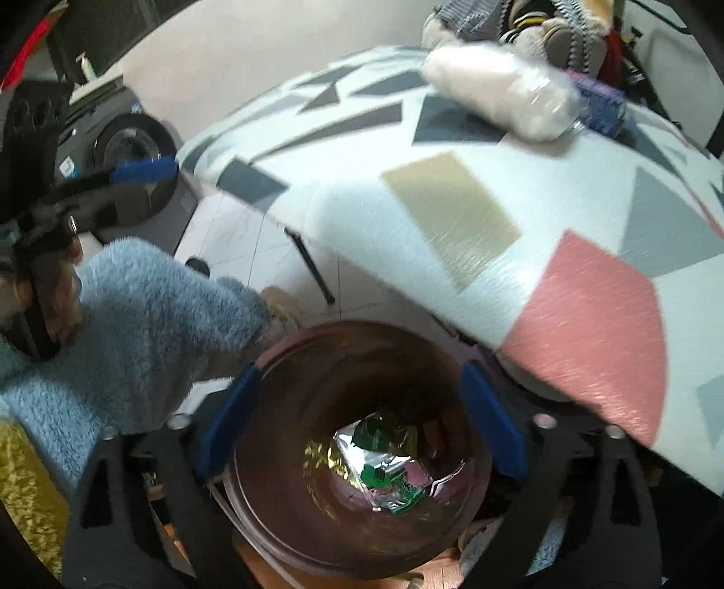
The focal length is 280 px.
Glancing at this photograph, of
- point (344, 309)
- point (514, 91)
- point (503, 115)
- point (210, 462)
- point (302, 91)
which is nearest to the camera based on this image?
point (210, 462)

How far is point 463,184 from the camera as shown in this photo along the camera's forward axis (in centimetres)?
13.4

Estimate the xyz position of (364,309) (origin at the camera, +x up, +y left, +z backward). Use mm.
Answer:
(-47, -3, -693)

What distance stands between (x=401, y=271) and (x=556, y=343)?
7.1 cm

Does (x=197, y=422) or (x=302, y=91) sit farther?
(x=302, y=91)

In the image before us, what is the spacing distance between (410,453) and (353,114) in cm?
45.2

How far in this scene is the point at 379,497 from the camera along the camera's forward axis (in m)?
0.345

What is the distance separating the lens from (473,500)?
0.163 m

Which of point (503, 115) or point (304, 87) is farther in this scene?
point (304, 87)

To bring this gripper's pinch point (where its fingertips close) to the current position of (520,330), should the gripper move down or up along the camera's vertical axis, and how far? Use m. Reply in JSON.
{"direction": "up", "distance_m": 0.022}

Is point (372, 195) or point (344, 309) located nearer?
point (372, 195)

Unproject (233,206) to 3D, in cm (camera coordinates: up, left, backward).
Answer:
(38.6, 59.6, -114.6)

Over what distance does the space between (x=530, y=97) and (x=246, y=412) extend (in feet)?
0.741

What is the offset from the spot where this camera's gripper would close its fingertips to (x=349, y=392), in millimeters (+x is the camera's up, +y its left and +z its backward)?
(-117, 22, -275)

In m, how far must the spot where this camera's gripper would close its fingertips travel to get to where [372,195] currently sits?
0.090

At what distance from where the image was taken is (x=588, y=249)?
95 millimetres

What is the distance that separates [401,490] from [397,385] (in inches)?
6.86

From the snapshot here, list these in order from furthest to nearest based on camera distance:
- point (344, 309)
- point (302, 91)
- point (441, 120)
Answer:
1. point (344, 309)
2. point (302, 91)
3. point (441, 120)

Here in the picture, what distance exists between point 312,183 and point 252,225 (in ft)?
3.137

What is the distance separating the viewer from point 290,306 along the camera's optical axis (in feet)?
2.135

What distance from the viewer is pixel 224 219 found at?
3.600 feet

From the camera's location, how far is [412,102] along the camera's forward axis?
223 millimetres

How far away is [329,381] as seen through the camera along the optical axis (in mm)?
363

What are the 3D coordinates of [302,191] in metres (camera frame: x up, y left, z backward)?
(0.062, 0.038, -0.165)

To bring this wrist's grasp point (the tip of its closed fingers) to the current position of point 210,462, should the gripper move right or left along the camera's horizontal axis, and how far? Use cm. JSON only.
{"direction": "left", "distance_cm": 4.5}

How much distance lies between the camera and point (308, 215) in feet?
0.507

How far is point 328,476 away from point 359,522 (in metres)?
0.099
